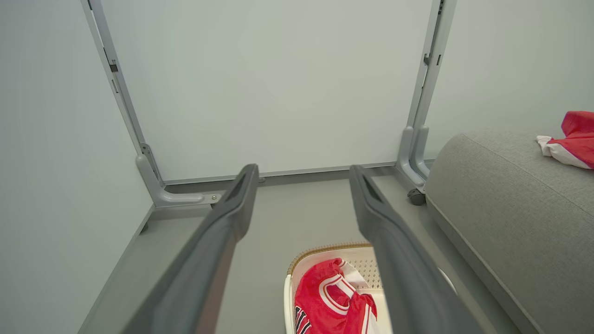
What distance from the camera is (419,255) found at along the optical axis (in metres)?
0.066

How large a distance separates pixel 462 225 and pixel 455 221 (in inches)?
0.98

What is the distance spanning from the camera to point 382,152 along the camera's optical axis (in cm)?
92.0

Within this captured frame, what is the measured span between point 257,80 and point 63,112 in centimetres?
47.1

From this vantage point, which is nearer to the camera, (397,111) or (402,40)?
(402,40)

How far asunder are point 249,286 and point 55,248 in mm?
404

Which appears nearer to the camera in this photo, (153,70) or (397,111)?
(153,70)

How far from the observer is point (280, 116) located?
0.784 metres

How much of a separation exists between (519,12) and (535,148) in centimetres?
58.2

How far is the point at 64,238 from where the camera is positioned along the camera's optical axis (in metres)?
0.402

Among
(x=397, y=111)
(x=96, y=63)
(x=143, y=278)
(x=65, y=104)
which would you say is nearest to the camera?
(x=65, y=104)

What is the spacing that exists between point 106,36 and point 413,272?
83.9cm

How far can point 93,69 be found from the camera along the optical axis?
1.631ft

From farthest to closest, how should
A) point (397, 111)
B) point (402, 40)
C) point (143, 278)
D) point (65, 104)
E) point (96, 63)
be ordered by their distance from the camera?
point (397, 111), point (402, 40), point (143, 278), point (96, 63), point (65, 104)

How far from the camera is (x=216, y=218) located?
0.076 meters

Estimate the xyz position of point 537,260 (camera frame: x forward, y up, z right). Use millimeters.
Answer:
(380, -177, 427)

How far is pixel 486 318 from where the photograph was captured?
1.621 feet

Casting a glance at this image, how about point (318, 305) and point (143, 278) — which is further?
point (143, 278)

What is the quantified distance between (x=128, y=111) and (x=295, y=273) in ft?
2.232

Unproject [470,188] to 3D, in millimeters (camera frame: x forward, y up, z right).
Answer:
(530, -65, 411)

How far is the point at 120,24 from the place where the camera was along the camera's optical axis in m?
0.587

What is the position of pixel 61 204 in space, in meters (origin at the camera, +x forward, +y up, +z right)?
(0.401, -0.082, -0.438)

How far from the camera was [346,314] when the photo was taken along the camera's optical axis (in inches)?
18.56
